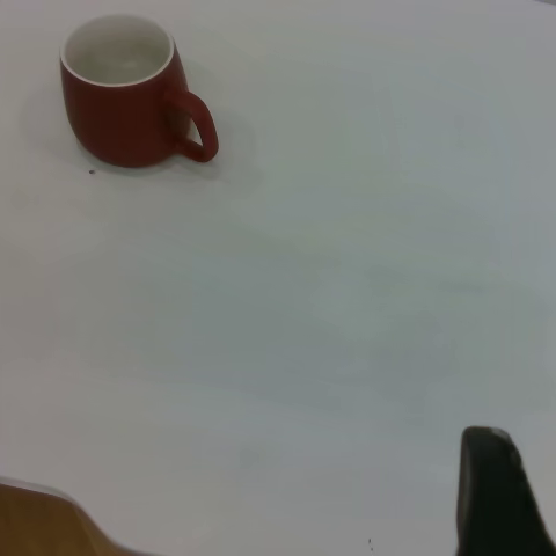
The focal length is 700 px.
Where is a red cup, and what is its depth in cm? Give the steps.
Pixel: (122, 97)
Endpoints: (65, 103), (186, 83)
Apparent span = √((186 - 65)² + (103 - 83)²) = 123 px
Physical span ≈ 9.2 cm
Distance from the camera = focal length · physical span / apparent span = 700 · 9.2 / 123 = 52.4 cm
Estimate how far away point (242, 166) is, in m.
0.59
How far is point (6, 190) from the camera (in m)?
0.56
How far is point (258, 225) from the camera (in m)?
0.57
